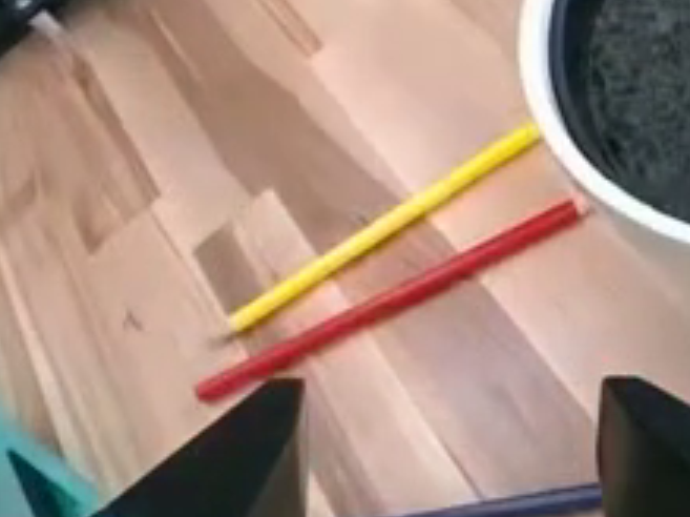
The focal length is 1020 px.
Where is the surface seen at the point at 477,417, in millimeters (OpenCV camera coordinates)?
(44, 53, 342)

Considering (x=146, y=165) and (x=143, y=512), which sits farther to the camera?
(x=146, y=165)

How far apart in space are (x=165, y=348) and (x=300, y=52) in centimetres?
15.0

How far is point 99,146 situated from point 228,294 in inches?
5.30

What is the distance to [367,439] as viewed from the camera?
35.7 centimetres

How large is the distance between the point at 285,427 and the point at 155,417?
1.072 ft

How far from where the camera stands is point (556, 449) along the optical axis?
1.060ft

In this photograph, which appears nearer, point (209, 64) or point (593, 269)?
point (593, 269)

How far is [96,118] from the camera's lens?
52.0 centimetres

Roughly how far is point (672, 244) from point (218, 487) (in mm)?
130

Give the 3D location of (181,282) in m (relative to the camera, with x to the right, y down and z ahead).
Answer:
(-0.069, 0.010, 0.436)

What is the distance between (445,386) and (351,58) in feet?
0.555

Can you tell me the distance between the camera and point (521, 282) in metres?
0.358

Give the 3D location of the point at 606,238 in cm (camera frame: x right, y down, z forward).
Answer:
(9.0, -0.7, 35.0)

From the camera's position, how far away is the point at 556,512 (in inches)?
12.33

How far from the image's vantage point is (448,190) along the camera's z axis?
388 millimetres

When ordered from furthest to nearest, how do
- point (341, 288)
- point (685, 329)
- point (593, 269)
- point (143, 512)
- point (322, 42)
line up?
point (322, 42) → point (341, 288) → point (593, 269) → point (685, 329) → point (143, 512)

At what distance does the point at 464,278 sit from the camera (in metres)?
0.370

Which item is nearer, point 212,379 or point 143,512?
point 143,512

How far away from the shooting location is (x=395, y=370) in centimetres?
36.5

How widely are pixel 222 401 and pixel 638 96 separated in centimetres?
22.2

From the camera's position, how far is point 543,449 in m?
0.325

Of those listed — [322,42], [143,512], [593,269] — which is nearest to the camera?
[143,512]
